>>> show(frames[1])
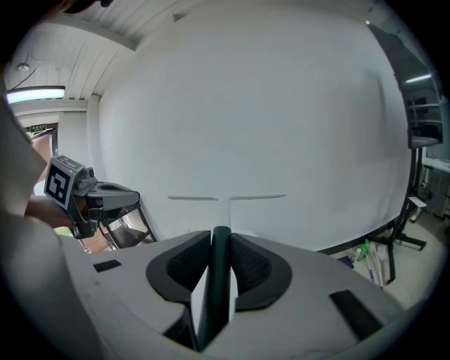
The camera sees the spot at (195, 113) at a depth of 613 mm.
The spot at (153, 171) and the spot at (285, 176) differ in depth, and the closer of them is the spot at (285, 176).
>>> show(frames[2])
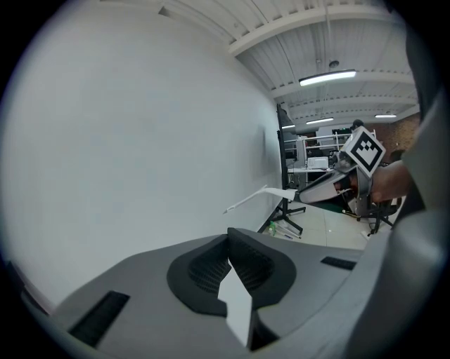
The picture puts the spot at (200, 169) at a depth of 654 mm.
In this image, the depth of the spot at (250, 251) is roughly 71 mm.
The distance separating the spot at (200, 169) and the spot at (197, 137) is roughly 203 mm.
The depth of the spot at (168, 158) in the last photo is 508 mm.
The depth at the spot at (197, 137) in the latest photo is 635 mm.
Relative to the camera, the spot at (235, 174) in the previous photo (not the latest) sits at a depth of 641 mm.
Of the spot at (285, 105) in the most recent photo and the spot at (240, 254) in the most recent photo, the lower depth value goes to the spot at (240, 254) in the most recent photo.
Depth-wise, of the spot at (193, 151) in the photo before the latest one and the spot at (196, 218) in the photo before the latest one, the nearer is the spot at (193, 151) in the photo before the latest one.
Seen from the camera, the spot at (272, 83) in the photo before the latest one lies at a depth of 451 mm.
